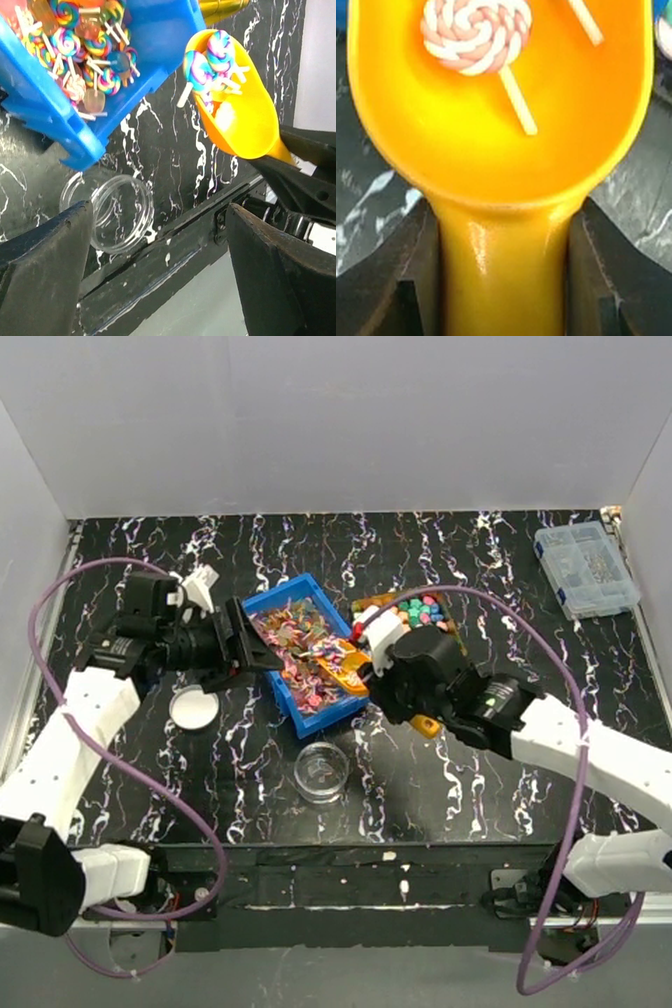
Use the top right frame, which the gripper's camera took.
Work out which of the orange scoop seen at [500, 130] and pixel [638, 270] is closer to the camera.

Pixel [638, 270].

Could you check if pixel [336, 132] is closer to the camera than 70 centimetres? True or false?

True.

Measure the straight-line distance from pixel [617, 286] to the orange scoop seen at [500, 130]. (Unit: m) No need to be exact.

0.06 metres.

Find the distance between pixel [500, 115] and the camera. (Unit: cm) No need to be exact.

15 centimetres.

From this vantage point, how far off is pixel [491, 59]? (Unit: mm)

151 millimetres.

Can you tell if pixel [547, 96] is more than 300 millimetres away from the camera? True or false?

False.

